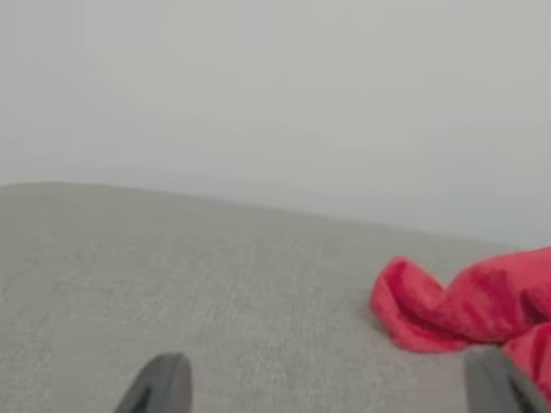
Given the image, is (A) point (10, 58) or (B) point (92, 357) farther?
(A) point (10, 58)

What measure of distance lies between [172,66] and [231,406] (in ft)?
1.22

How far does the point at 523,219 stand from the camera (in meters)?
0.63

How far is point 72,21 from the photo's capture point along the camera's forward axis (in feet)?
1.95

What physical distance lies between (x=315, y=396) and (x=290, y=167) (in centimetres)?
34.7

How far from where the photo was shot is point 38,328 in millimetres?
344

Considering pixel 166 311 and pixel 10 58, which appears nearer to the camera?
pixel 166 311

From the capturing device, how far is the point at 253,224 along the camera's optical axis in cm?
45.2

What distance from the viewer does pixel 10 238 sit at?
1.408 feet

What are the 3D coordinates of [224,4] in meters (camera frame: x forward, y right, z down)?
(0.575, -0.040, -0.160)

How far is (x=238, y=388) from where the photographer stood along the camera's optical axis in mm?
307

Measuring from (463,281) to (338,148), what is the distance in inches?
11.86

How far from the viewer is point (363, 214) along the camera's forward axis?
63.9cm

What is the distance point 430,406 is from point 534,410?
230 mm

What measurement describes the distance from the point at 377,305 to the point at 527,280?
7.5 cm

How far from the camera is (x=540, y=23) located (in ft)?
1.82

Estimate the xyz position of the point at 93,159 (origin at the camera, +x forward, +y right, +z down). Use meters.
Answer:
(0.647, -0.164, -0.041)

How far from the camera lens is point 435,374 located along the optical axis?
0.32 meters

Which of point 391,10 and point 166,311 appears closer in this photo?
point 166,311

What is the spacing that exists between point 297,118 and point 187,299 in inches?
10.94

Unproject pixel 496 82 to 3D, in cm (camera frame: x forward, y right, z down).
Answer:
(57.8, 18.5, -10.4)
